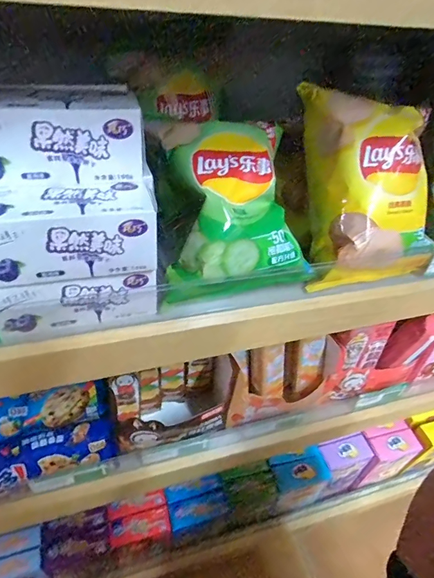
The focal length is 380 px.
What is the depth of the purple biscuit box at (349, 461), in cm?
73.6
